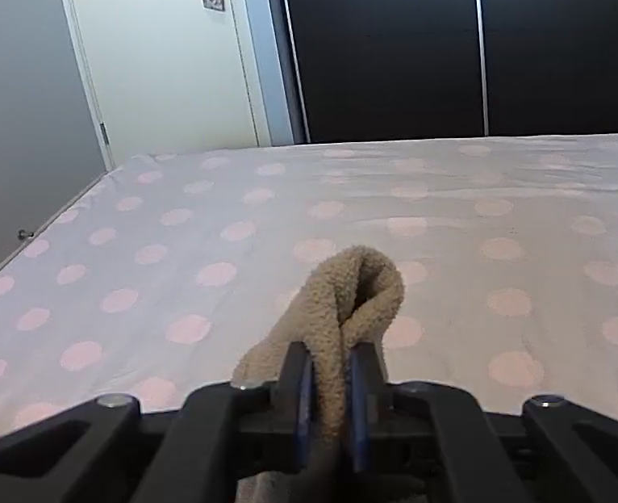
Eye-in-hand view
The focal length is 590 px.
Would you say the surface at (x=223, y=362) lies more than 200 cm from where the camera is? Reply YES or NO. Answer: NO.
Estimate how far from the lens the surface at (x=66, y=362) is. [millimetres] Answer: 944 mm.
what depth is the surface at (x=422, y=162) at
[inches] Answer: 54.1 in.
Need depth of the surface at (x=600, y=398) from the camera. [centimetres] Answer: 69.8 cm.
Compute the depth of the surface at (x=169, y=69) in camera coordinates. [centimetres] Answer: 251.5 cm.
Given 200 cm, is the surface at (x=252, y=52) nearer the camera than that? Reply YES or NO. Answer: NO.
